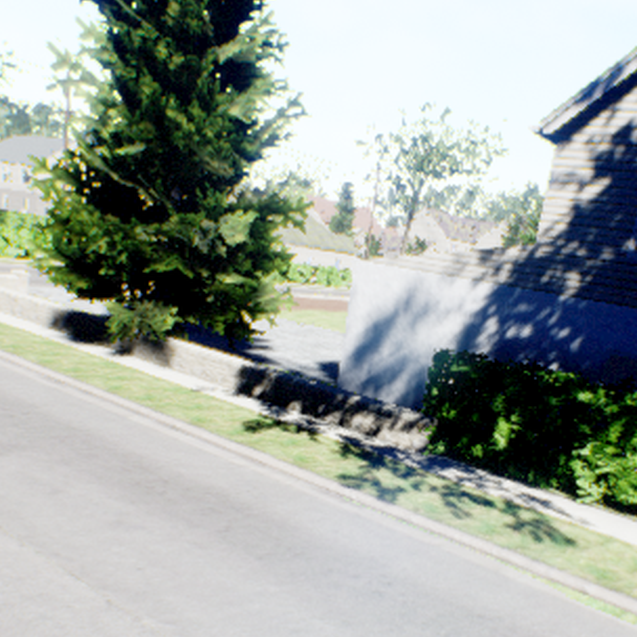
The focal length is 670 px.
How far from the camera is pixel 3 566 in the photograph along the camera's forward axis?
709 cm

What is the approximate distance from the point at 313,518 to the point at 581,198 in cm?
945

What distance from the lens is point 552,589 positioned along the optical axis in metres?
7.77

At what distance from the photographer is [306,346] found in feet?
83.9

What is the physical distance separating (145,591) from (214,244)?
11683 mm

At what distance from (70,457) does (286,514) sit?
3.61 meters

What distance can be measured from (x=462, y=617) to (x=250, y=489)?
4208mm

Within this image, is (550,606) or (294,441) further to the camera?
(294,441)

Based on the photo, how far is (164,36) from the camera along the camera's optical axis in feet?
58.7

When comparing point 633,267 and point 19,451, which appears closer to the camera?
point 19,451

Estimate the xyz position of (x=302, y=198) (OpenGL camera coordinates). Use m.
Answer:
(-0.30, 3.06, -18.87)

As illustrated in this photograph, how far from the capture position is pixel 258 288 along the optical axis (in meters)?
18.8

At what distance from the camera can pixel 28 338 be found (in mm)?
19233

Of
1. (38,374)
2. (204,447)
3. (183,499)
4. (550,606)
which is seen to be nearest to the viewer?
(550,606)

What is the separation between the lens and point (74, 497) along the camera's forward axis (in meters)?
9.09

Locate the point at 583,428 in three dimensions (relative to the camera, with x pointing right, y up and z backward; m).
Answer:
(4.64, -1.93, -11.07)

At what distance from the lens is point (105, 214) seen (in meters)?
19.5

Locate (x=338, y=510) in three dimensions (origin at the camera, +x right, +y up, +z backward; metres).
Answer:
(0.32, -2.88, -9.68)

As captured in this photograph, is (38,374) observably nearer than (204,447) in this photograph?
No

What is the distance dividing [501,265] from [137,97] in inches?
372

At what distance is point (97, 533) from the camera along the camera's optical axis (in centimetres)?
809

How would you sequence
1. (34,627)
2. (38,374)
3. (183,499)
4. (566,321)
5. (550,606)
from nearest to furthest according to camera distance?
(34,627)
(550,606)
(183,499)
(566,321)
(38,374)

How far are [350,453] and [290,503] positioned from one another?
2725 mm
